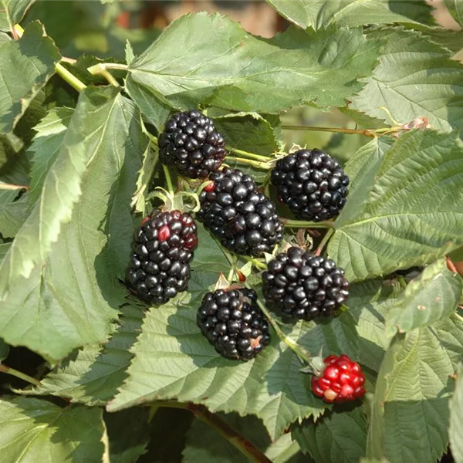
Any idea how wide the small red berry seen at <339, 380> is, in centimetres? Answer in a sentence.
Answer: The real width of the small red berry seen at <339, 380> is roughly 1.5 centimetres.
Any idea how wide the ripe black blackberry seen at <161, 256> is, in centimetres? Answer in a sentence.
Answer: The real width of the ripe black blackberry seen at <161, 256> is roughly 1.8 centimetres.
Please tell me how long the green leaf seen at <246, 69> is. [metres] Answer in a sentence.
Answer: The longest visible dimension of the green leaf seen at <246, 69> is 0.081 metres.
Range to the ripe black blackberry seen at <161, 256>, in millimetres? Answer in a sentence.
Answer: The camera sees the ripe black blackberry seen at <161, 256> at a depth of 301 millimetres.
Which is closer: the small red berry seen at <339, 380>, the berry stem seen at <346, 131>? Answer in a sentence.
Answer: Of the small red berry seen at <339, 380> and the berry stem seen at <346, 131>, the lower depth value goes to the small red berry.
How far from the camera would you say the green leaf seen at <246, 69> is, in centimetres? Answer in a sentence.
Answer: Relative to the camera, the green leaf seen at <246, 69> sits at a depth of 33.8 centimetres.
